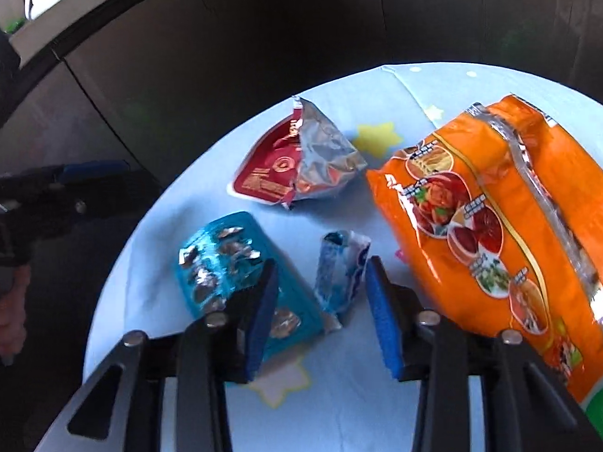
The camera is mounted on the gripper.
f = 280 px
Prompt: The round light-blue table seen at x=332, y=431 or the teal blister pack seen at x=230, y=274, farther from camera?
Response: The teal blister pack

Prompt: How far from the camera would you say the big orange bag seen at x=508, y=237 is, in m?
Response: 0.103m

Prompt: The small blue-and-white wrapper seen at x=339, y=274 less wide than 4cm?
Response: Yes

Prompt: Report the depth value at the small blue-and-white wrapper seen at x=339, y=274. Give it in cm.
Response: 12.0cm

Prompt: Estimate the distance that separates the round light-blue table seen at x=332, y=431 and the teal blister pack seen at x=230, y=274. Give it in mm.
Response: 99mm

